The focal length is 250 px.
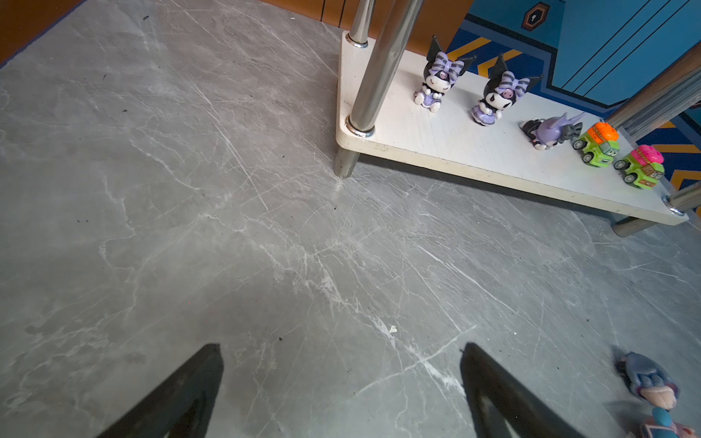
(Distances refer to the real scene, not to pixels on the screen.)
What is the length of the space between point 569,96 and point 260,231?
2.708ft

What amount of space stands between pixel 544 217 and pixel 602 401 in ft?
0.69

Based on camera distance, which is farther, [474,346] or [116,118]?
[116,118]

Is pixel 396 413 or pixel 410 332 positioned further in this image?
pixel 410 332

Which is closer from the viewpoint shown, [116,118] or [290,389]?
[290,389]

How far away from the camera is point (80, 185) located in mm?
201

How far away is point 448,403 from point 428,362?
0.101ft

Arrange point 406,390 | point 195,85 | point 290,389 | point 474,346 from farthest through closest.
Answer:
1. point 195,85
2. point 406,390
3. point 290,389
4. point 474,346

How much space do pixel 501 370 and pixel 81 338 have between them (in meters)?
0.24

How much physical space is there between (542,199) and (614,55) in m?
0.47

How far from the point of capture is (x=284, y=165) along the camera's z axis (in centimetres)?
27.4

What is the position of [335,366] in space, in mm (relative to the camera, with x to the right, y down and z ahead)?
(-12, 108, 196)

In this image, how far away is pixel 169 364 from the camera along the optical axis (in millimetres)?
166

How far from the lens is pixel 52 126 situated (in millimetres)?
217

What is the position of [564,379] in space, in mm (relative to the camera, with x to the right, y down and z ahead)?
(211, 147, 253)

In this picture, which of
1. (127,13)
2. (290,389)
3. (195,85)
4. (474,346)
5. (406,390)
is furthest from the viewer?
(127,13)

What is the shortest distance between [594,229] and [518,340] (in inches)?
10.42

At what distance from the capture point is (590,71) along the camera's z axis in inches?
23.51

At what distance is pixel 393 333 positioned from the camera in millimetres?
222

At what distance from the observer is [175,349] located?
170 millimetres

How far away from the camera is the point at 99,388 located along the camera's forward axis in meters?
0.15

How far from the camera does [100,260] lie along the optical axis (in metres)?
0.18

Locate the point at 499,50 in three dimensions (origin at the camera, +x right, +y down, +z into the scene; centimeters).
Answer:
(32.8, -34.9, 55.3)
